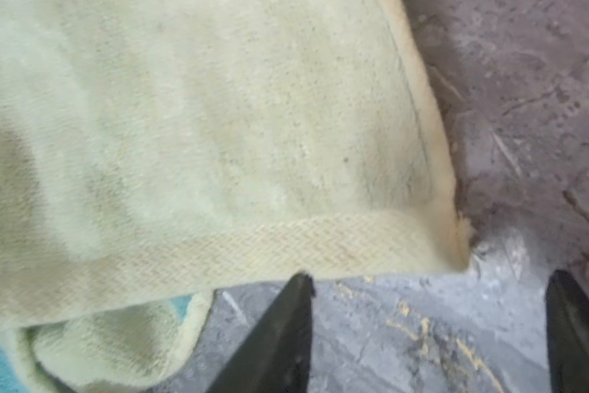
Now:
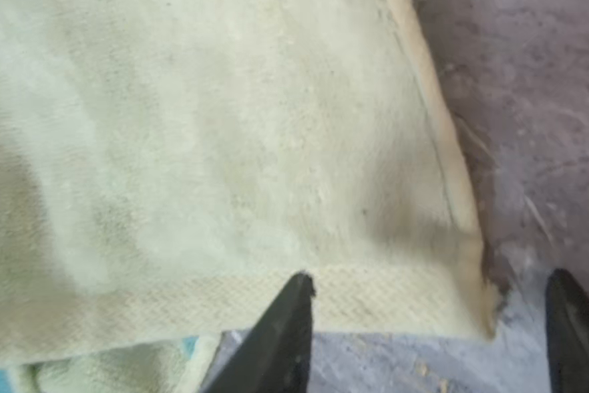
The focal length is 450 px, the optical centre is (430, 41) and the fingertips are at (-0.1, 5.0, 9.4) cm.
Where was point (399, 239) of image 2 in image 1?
[379, 185]
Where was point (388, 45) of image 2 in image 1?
out of view
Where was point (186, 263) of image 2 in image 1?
[176, 224]
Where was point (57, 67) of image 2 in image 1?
[50, 40]
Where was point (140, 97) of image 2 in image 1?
[130, 66]
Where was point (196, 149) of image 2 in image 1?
[185, 111]
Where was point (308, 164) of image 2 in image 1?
[293, 119]
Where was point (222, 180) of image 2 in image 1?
[210, 139]
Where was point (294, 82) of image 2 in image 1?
[278, 39]
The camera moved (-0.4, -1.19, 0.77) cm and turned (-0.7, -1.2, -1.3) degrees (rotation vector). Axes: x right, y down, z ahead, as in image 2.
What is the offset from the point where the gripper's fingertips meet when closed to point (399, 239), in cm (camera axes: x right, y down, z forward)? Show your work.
In image 1: (379, 185)
Lens distortion: small
With the camera's turn undone = (379, 185) rotated by (0.7, 1.2, 1.3) degrees = (386, 178)
Parallax in y = 178 - 239 = -61 px
Pixels from centre = 178 - 41 = 137 px
Depth = (focal length * move down - pixels from centre * move ahead) / parallax = (450 * (-1.19) - 137 * 0.77) / (-61) = (-535.5 - 105.49) / (-61) = -640.99 / (-61) = 10.5 cm
Right of the camera ~ -0.7 cm
Down from the camera ~ 4.3 cm
From the fingertips = (right, down, depth) - fingertips = (-0.7, 4.3, 10.5) - (-0.1, 5.0, 9.4) = (-0.6, -0.7, 1.1) cm
Between the fingers? maybe
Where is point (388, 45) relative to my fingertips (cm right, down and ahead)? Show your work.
In image 1: out of view, so can't triangulate
Estimated depth ~ 9.6 cm
Right of the camera = (x - centre x) * depth / focal length = (388 - 430) * 9.6 / 450 = -0.9 cm
Down from the camera = (y - centre y) * depth / focal length = (45 - 41) * 9.6 / 450 = 0.1 cm
From the fingertips = (right, down, depth) - fingertips = (-0.9, 0.1, 9.6) - (-0.1, 5.0, 9.4) = (-0.8, -4.9, 0.2) cm
Between the fingers? no
